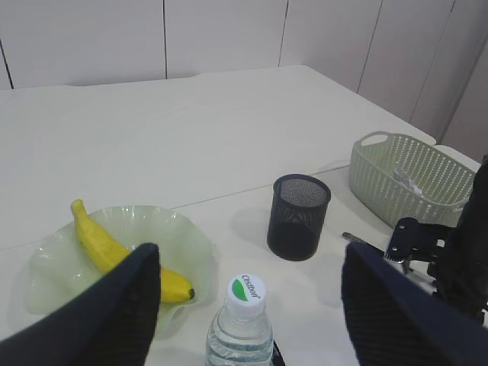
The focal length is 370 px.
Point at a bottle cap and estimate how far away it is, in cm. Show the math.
Position in the image: (246, 290)
Edge pixels: (244, 318), (247, 274)
Span in pixels = √((247 − 244)² + (318 − 274)²) = 44 px
Actual span ≈ 3.3 cm
Distance from the camera = focal length × actual span ÷ span in pixels = 370 × 3.3 ÷ 44 = 27.8 cm
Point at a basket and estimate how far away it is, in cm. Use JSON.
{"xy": [444, 181], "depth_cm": 68.1}
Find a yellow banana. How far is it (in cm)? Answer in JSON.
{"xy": [102, 248], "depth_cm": 49.5}
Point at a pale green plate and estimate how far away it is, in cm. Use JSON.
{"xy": [62, 270], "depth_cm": 47.8}
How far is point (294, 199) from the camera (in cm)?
56.8
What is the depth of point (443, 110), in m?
1.859
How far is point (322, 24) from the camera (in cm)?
126.2
